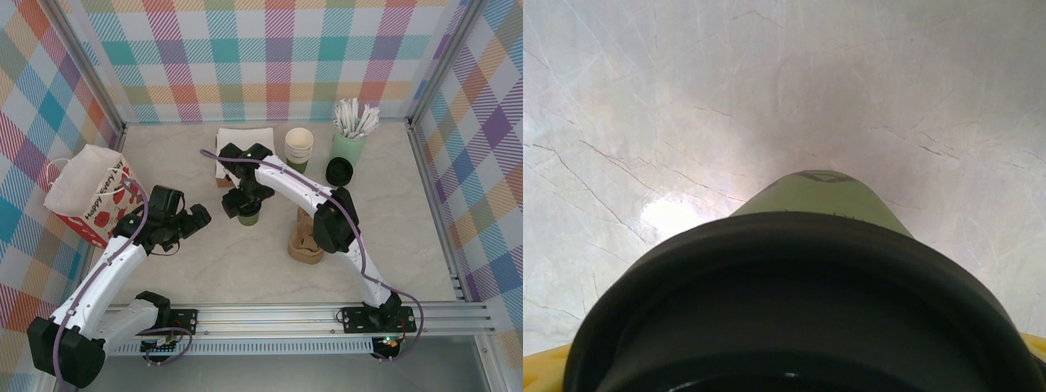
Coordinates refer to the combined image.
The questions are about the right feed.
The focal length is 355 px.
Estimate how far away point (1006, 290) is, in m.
0.169
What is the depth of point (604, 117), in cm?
15.8
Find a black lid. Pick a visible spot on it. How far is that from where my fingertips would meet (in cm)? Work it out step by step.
Where the fingertips would meet: pixel (806, 351), depth ≈ 9.3 cm
Black lid: pixel (804, 297), depth ≈ 5.3 cm
Ahead = object depth - fingertip depth = 5.3 - 9.3 = -4.0 cm
Right of the fingertips ≈ -0.1 cm
Down from the fingertips ≈ -2.3 cm
Straight-line distance = sqrt(ahead^2 + right^2 + down^2) = sqrt((-4.0)^2 + (-0.1)^2 + (-2.3)^2) = 4.6 cm
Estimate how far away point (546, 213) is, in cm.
17.7
